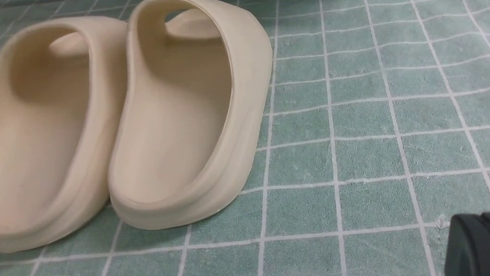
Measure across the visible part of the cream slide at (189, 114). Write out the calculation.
Real span ≈ 9.6 cm
Endpoints: (124, 106), (259, 124)
Span in pixels = √((259 - 124)² + (124 - 106)²) = 136 px
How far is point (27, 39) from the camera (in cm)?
31.7
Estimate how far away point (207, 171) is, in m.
0.262
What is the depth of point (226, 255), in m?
0.262
